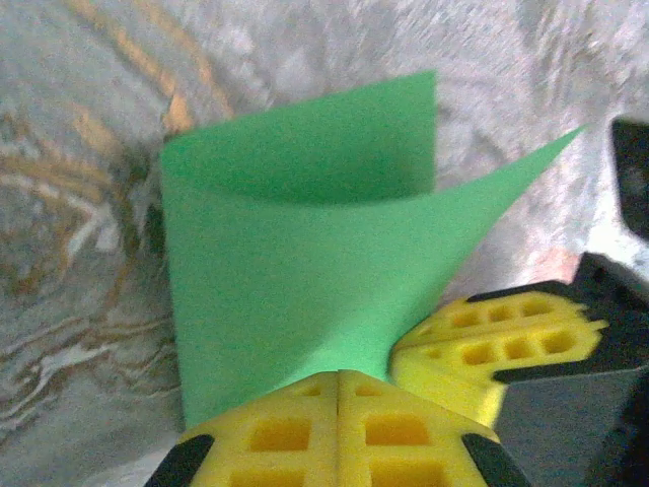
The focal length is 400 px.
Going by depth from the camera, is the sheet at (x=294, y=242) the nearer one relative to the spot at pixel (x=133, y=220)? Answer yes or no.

no

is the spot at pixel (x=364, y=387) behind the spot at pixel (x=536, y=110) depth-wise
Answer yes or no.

no

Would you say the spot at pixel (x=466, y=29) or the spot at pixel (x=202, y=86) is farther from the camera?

The spot at pixel (x=466, y=29), by depth.

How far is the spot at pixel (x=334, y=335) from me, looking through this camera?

112mm from the camera.

